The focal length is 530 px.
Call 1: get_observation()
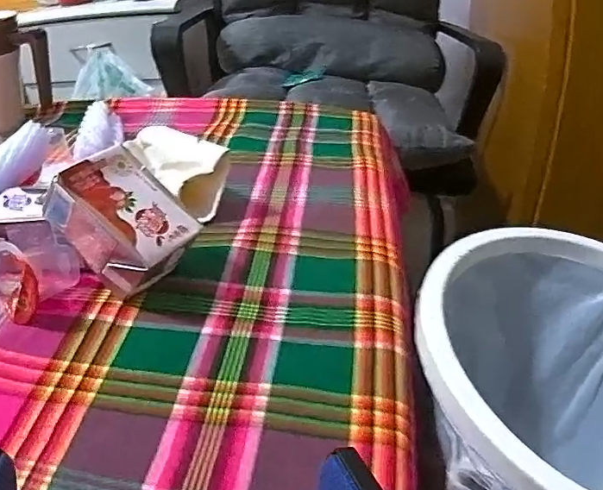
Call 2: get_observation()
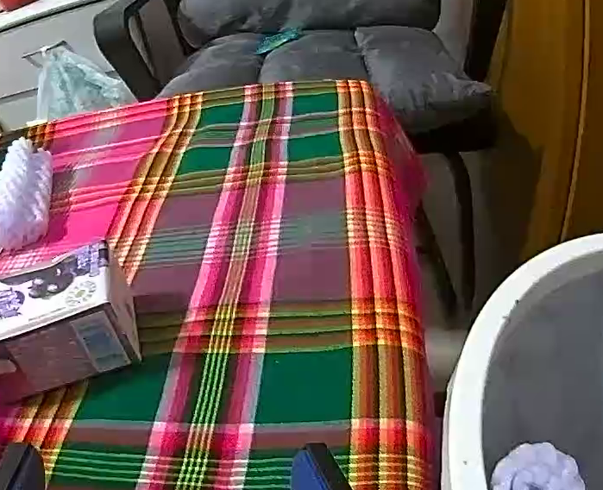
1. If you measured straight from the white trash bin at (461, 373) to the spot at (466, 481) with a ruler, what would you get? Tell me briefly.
Estimated: 1.7in.
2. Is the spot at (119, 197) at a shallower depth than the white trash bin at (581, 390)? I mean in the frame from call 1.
Yes
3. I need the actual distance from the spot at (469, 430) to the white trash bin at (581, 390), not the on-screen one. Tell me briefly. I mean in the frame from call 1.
Approximately 8.2in.
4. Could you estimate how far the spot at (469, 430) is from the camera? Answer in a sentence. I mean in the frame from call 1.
The camera is 8.2in from the spot at (469, 430).
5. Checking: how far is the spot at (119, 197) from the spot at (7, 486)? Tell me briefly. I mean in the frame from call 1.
roughly 7.6in
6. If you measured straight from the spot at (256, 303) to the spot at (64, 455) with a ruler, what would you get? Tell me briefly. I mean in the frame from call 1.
Estimated: 5.0in.
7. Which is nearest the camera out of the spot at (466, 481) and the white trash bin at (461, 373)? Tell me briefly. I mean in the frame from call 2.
Closer: the spot at (466, 481)
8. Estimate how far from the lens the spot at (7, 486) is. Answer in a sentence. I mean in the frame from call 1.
The spot at (7, 486) sits about 3.4in away.
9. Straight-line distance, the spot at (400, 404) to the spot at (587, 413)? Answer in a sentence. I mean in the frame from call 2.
It's about 5.9in.
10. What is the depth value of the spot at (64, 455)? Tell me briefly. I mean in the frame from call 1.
Estimated at 7.1in.
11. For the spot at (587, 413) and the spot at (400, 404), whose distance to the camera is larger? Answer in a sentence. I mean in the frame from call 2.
I'd go with the spot at (587, 413).
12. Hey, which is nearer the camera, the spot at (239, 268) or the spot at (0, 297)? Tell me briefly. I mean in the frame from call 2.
Should be the spot at (0, 297).
